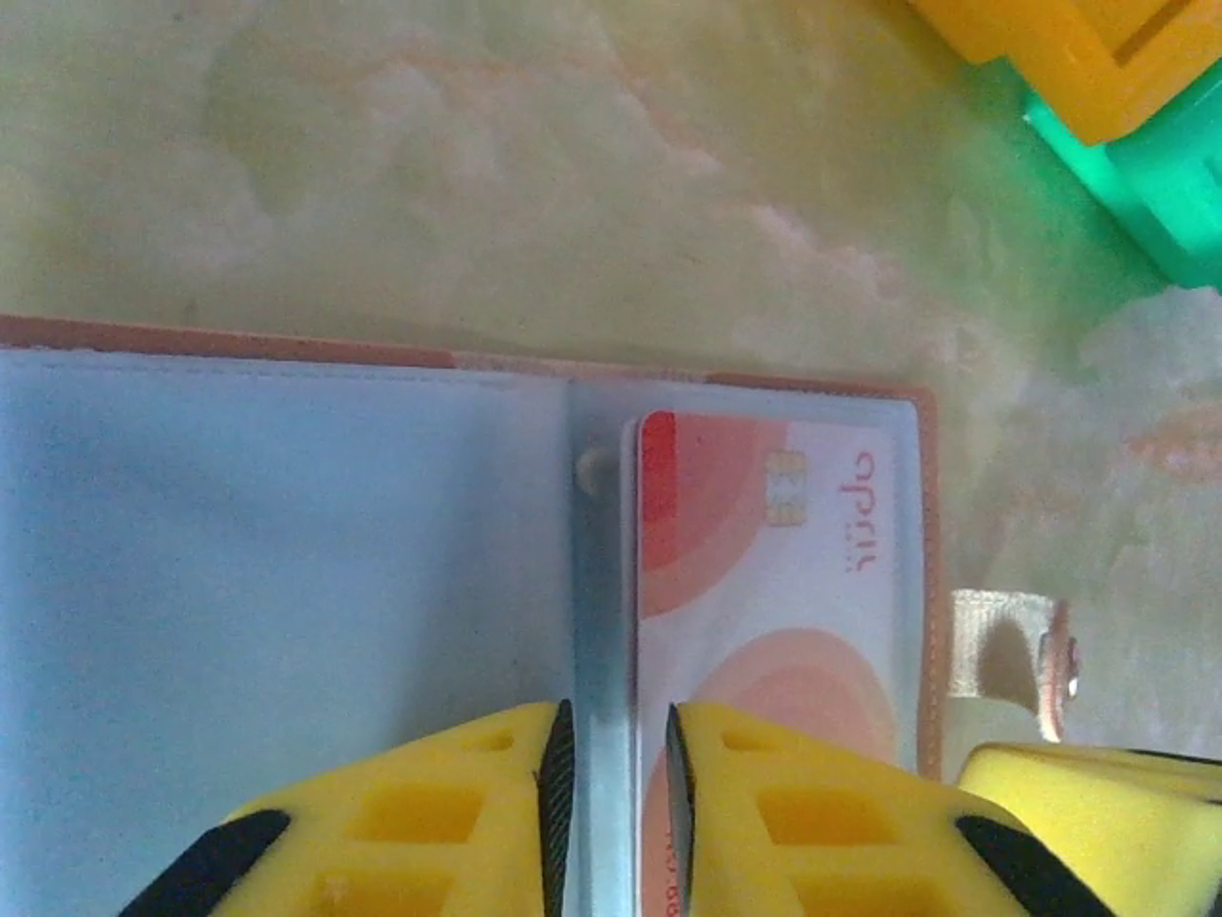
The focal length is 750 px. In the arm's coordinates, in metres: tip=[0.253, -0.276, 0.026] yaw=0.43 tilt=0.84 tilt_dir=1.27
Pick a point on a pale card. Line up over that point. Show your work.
Pale card: pixel (764, 554)
Going straight down, the gripper lands at: (618, 692)
Error right in the picture ≈ 0.024 m
Error up in the picture ≈ 0.016 m
Picture right, in the arm's axes = (cos(yaw), sin(yaw)) = (cos(0.43), sin(0.43)) = (0.909, 0.417)
Picture up, in the arm's axes = (-sin(yaw), cos(yaw)) = (-0.417, 0.909)
Move = error right · picture right + error up · picture up = 0.024 · (0.909, 0.417) + 0.016 · (-0.417, 0.909) = (0.015, 0.025) m
New position = tip + move = (0.253, -0.276) + (0.015, 0.025) = (0.268, -0.251) m
Distance to move = √(0.015² + 0.025²) = 0.029 m
Lined up already (within 0.02 m)? 0.029 ≥ 0.02, so no
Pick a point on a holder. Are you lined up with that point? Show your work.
Holder: pixel (289, 575)
Going straight down, the gripper lands at: (618, 692)
Error right in the picture ≈ -0.039 m
Error up in the picture ≈ 0.015 m
Picture right, in the arm's axes = (cos(yaw), sin(yaw)) = (cos(0.43), sin(0.43)) = (0.909, 0.417)
Picture up, in the arm's axes = (-sin(yaw), cos(yaw)) = (-0.417, 0.909)
Move = error right · picture right + error up · picture up = -0.039 · (0.909, 0.417) + 0.015 · (-0.417, 0.909) = (-0.042, -0.003) m
New position = tip + move = (0.253, -0.276) + (-0.042, -0.003) = (0.211, -0.279) m
Distance to move = √((-0.042)² + (-0.003)²) = 0.042 m
Lined up (within 0.02 m)? 0.042 ≥ 0.02, so no
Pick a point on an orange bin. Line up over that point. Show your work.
Orange bin: pixel (1070, 58)
Going straight down, the gripper lands at: (618, 692)
Error right in the picture ≈ 0.078 m
Error up in the picture ≈ 0.102 m
Picture right, in the arm's axes = (cos(yaw), sin(yaw)) = (cos(0.43), sin(0.43)) = (0.909, 0.417)
Picture up, in the arm's axes = (-sin(yaw), cos(yaw)) = (-0.417, 0.909)
Move = error right · picture right + error up · picture up = 0.078 · (0.909, 0.417) + 0.102 · (-0.417, 0.909) = (0.028, 0.125) m
New position = tip + move = (0.253, -0.276) + (0.028, 0.125) = (0.281, -0.151) m
Distance to move = √(0.028² + 0.125²) = 0.128 m
Lined up already (within 0.02 m)? 0.128 ≥ 0.02, so no
